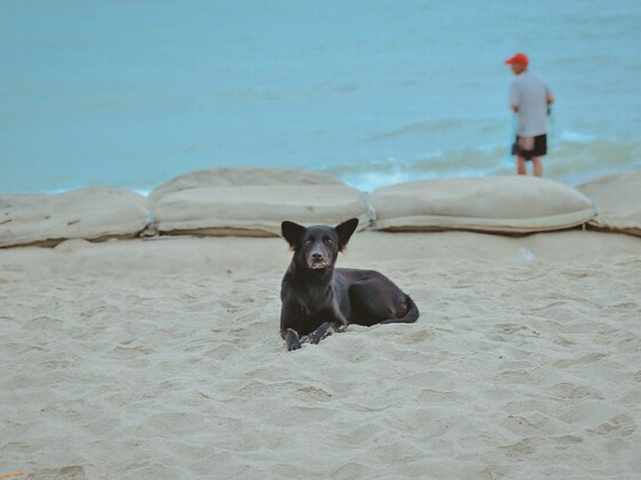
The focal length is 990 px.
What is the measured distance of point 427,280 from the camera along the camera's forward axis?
24.0 feet

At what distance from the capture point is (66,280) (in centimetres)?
782

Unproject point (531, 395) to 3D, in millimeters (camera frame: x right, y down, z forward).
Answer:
(895, 658, 4207)

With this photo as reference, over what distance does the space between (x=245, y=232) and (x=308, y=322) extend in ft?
10.1

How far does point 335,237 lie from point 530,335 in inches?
47.6

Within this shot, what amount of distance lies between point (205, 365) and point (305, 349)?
523 mm

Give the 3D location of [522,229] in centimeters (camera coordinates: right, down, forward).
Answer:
(173, -9, 851)

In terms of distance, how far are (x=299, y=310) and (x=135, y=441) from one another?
189 cm

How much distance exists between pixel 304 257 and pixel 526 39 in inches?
960

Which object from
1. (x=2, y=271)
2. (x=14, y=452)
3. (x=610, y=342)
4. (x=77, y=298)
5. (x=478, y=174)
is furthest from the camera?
(x=478, y=174)

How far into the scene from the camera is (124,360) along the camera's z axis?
517cm

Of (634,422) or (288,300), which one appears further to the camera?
(288,300)

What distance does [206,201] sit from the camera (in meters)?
8.59

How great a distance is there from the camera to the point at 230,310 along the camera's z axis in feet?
21.1

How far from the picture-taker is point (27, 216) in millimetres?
8923

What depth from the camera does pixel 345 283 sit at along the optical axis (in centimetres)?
606

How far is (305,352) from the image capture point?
16.5ft

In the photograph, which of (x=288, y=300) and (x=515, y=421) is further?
(x=288, y=300)

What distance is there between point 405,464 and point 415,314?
7.94 feet

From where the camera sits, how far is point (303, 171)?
9703mm

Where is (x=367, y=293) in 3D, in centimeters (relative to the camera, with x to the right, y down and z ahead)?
(28, 32, 595)

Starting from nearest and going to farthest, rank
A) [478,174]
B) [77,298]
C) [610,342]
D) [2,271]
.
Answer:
[610,342] < [77,298] < [2,271] < [478,174]

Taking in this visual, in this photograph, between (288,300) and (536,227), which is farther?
(536,227)
